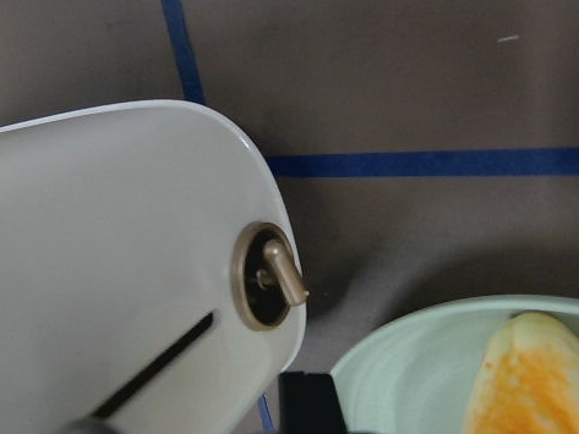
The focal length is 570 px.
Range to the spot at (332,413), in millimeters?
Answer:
Estimated at 135 millimeters.
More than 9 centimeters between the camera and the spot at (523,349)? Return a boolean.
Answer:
True
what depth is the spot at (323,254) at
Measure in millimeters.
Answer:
It's 251 millimeters away.
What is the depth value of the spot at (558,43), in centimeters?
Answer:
17.8 centimeters from the camera.
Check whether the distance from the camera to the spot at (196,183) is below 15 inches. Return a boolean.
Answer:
True
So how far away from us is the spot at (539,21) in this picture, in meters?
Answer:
Somewhere near 0.178 meters.
